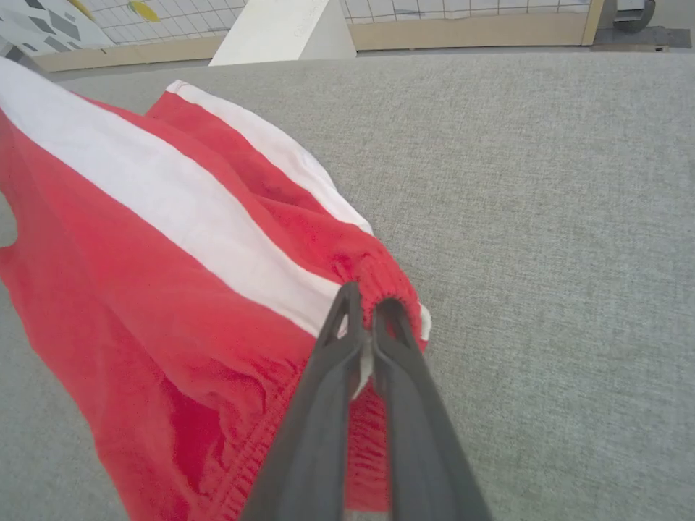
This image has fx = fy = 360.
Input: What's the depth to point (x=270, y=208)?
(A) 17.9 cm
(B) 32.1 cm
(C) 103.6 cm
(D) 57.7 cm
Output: A
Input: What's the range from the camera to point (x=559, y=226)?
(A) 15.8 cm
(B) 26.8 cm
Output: A
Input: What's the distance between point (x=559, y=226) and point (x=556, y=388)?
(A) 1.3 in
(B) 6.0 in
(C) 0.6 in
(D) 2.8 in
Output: D
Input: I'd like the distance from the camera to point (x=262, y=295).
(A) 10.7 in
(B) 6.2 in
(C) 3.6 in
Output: B
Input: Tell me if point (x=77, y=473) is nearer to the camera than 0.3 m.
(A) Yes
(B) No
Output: A
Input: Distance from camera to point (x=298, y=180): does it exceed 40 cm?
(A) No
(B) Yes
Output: A
